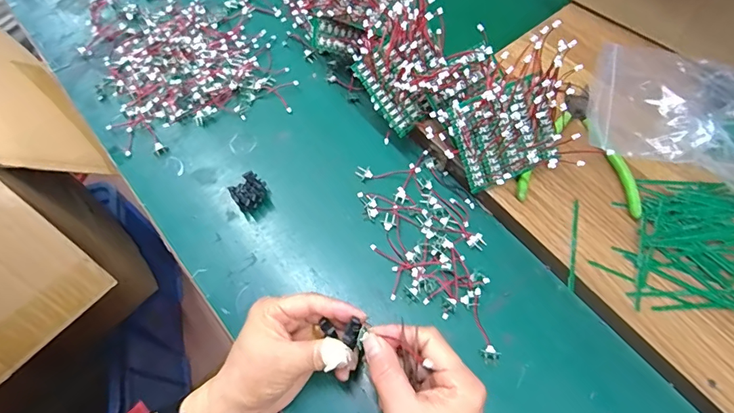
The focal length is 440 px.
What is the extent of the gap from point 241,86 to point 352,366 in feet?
1.108

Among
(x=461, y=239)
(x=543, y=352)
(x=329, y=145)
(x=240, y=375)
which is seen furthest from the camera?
(x=329, y=145)

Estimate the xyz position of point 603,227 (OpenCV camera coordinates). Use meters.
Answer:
(0.208, 0.018, 0.388)

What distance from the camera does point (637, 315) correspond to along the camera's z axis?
356mm

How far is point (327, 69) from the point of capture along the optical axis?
0.513 metres

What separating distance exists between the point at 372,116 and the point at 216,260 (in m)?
0.221

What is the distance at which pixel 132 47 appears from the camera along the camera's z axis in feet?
1.753

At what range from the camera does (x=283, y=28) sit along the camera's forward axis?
1.769 ft

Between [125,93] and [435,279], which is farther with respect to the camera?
[125,93]

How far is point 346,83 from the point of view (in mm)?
505

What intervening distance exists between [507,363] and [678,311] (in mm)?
142

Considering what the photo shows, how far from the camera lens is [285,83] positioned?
1.661ft

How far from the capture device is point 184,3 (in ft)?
1.857

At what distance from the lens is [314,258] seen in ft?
1.356

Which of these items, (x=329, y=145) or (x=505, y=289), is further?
(x=329, y=145)

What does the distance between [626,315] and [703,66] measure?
267 millimetres

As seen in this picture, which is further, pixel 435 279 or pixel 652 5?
pixel 652 5

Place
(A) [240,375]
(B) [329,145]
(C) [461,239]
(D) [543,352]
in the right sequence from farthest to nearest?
(B) [329,145] → (C) [461,239] → (D) [543,352] → (A) [240,375]

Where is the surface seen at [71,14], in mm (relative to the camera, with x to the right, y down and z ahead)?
(-384, -249, 574)

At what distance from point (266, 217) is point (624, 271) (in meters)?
0.326

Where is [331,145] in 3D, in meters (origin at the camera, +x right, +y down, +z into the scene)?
(-0.038, -0.065, 0.468)

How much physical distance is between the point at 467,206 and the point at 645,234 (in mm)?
151

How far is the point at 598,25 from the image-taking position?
49.5 centimetres
